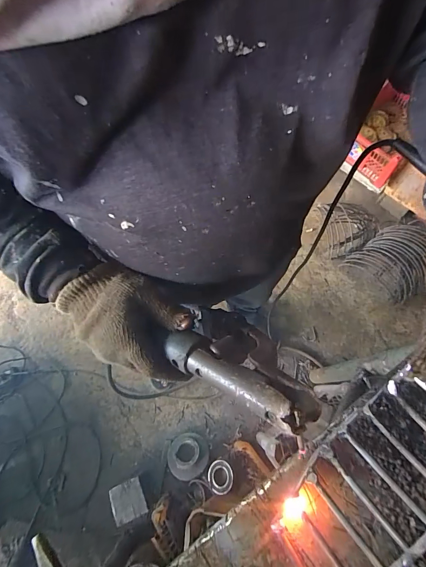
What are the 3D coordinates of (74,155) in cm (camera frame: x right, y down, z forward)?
(-8.9, -8.3, 19.4)

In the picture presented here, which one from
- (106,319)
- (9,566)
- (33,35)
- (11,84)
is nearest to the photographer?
(33,35)

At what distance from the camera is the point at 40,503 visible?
0.984 meters

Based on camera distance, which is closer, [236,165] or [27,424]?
[236,165]

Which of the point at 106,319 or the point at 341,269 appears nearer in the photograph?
the point at 106,319

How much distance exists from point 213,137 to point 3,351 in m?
1.324

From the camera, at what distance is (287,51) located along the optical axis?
16.9cm

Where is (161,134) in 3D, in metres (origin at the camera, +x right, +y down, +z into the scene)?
(-0.034, -0.099, 0.201)

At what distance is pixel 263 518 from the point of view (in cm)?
24.2

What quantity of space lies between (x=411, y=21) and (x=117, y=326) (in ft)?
0.985

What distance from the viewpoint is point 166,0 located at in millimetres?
117

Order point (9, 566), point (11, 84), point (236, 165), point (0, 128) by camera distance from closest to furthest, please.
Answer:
point (11, 84) < point (0, 128) < point (236, 165) < point (9, 566)

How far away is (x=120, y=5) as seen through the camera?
0.112 metres

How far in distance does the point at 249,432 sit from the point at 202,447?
16.8 cm

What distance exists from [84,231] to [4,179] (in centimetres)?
8.7

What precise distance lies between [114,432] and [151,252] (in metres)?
1.024

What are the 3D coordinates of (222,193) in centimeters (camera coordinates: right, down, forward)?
(0.7, -6.7, 22.6)

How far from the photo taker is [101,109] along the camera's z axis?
0.560 feet

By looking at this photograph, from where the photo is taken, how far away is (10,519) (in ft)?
3.180

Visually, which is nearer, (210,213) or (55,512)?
(210,213)

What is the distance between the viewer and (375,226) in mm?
1298

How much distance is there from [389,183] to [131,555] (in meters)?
1.563

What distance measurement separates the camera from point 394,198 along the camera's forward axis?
127.5 cm
